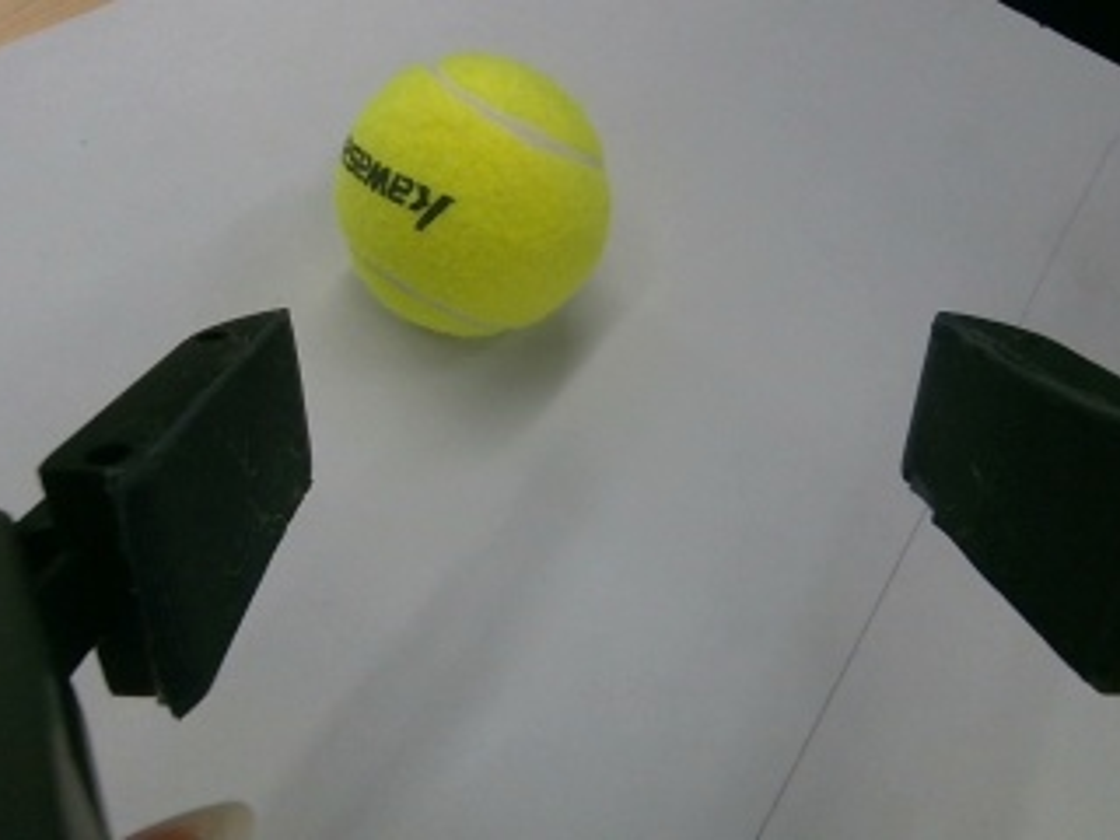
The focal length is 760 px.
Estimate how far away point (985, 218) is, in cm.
27.7
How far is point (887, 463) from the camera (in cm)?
21.1
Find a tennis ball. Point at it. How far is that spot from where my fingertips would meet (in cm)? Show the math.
Where the fingertips would meet: at (593, 387), depth: about 10.8 cm
Tennis ball: at (470, 190), depth: about 15.8 cm
Ahead = object depth - fingertip depth = 15.8 - 10.8 = 5.0 cm
Right of the fingertips: about -2.3 cm
Down from the fingertips: about -4.3 cm
Straight-line distance = sqrt(ahead^2 + right^2 + down^2) = sqrt(5.0^2 + (-2.3)^2 + (-4.3)^2) = 7.0 cm
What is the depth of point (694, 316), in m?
0.225
